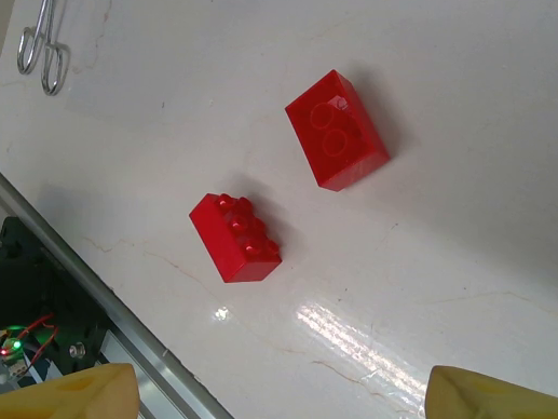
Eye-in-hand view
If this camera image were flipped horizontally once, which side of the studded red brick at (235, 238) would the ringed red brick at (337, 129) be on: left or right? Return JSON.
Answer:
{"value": "left"}
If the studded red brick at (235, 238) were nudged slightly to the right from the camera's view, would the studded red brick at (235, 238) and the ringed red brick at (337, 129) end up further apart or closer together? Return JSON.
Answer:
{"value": "closer together"}
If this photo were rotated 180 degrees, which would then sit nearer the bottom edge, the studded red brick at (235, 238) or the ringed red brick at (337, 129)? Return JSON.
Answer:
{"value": "the ringed red brick"}
